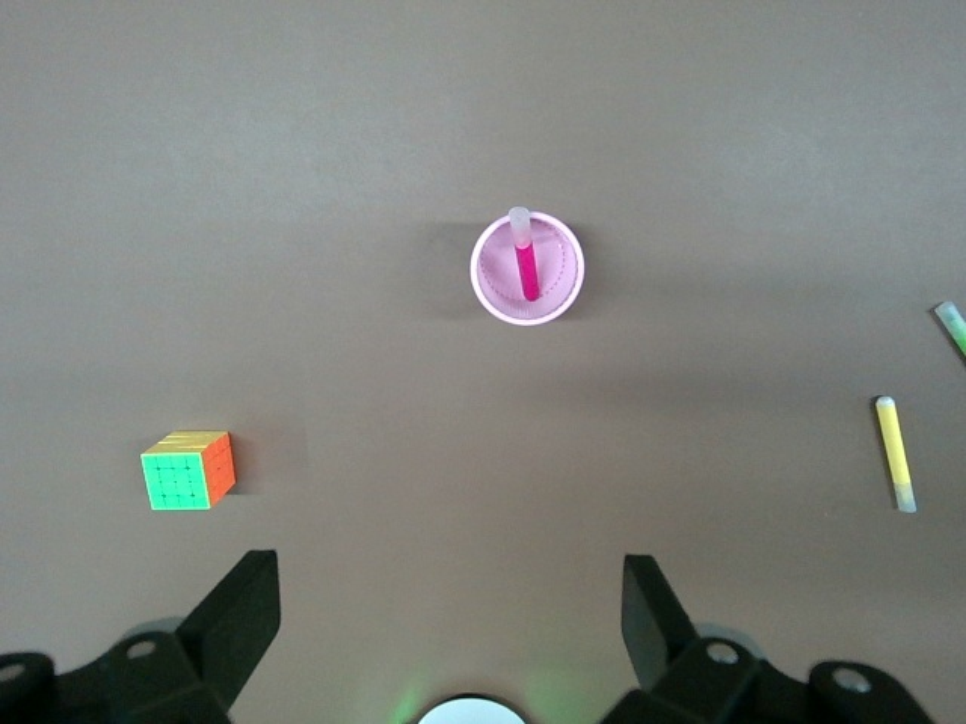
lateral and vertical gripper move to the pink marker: 33 mm right, then 153 mm up
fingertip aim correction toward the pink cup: 16 mm right, then 118 mm up
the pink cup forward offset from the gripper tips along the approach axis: 399 mm
